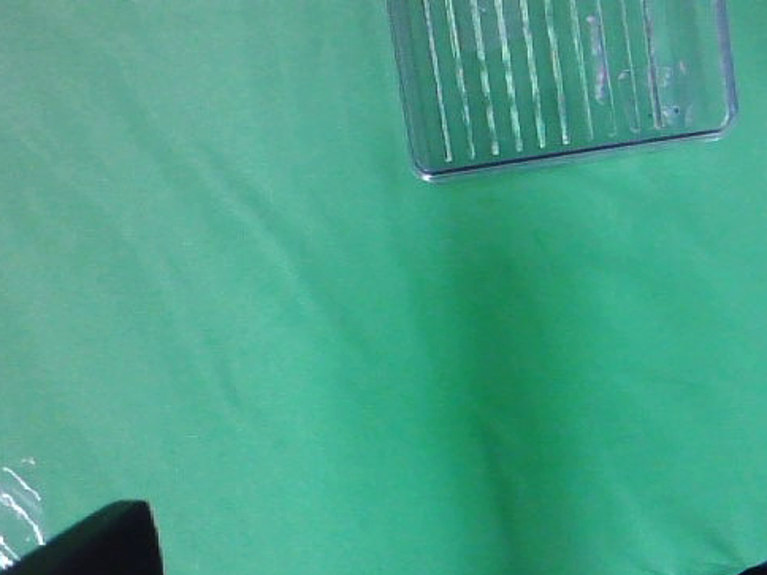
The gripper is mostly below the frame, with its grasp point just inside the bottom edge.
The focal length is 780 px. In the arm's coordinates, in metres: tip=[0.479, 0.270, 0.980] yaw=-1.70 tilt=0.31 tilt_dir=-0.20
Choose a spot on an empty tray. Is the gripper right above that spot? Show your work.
Empty tray: pixel (566, 81)
Where the gripper would land: (450, 384)
Offset right in the picture: about 0.052 m
Offset up in the picture: about 0.143 m
Picture right, in the arm's axes = (cos(yaw), sin(yaw)) = (cos(-1.70), sin(-1.70)) = (-0.129, -0.992)
Picture up, in the arm's axes = (-sin(yaw), cos(yaw)) = (0.992, -0.129)
Move = offset right * picture right + offset up * picture up = 0.052 * (-0.129, -0.992) + 0.143 * (0.992, -0.129) = (0.135, -0.070) m
Goal = tip + move = (0.479, 0.270) + (0.135, -0.070) = (0.614, 0.200) m
Length of the move = sqrt(0.135^2 + (-0.070)^2) = 0.152 m
Lined up (within 0.02 m)? 0.152 >= 0.02, so no
